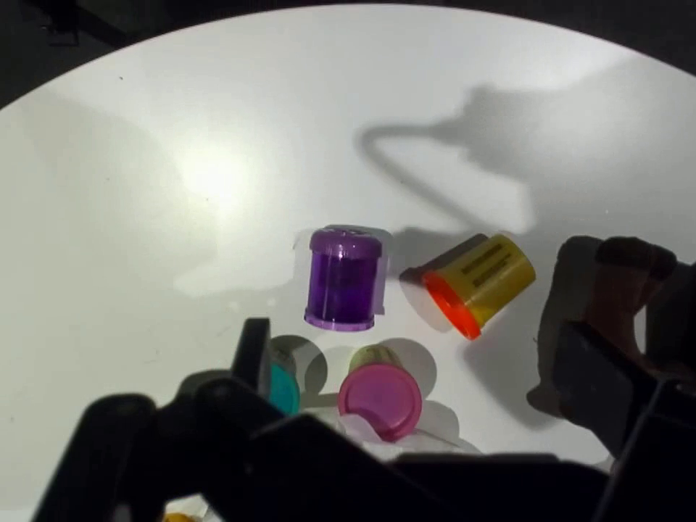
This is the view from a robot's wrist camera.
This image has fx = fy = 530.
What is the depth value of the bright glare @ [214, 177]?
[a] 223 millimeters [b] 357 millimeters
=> b
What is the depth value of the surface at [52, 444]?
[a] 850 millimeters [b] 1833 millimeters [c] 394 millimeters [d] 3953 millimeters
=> c
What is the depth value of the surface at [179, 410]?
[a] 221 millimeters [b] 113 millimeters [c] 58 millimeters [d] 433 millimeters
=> b
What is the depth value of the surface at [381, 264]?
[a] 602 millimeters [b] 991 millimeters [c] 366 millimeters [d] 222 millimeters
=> c
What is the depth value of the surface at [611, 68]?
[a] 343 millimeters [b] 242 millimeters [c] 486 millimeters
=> a
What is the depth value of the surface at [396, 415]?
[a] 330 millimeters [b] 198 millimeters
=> a
